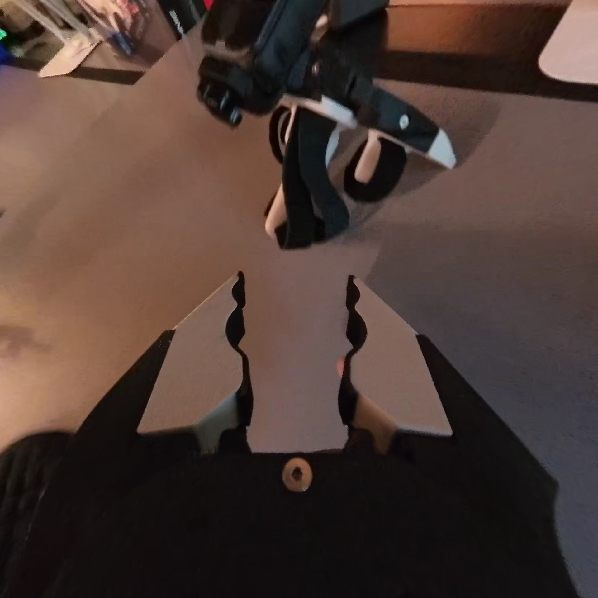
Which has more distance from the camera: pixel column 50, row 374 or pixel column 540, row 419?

Of the two, pixel column 540, row 419 and pixel column 50, row 374, the farther is pixel column 50, row 374.

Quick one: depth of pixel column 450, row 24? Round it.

From where the picture was taken, pixel column 450, row 24 is about 0.27 m away.

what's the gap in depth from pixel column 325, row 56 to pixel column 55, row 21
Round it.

The extra depth of pixel column 55, row 21 over pixel column 325, row 56 is 0.61 m.

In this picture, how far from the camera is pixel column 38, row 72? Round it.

Along the camera's viewing axis, pixel column 38, row 72 is 0.74 m out.

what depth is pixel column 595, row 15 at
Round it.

The camera is separated from pixel column 595, row 15 by 0.22 m.

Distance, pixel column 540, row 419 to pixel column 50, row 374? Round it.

The Euclidean distance from pixel column 540, row 419 to pixel column 50, row 374 measures 0.37 m.

